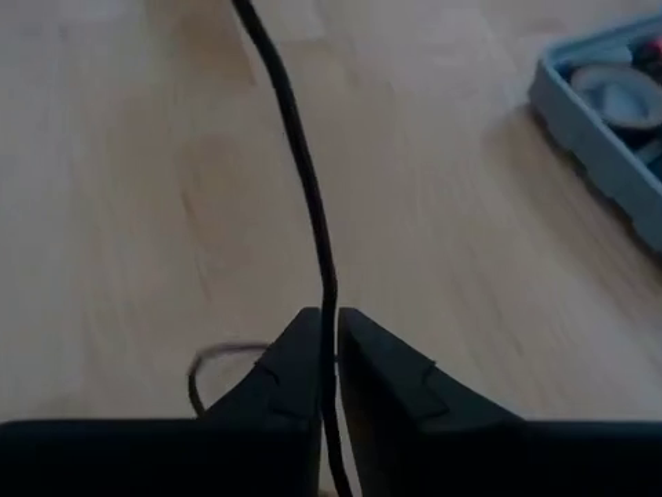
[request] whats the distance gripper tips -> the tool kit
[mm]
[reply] 185 millimetres
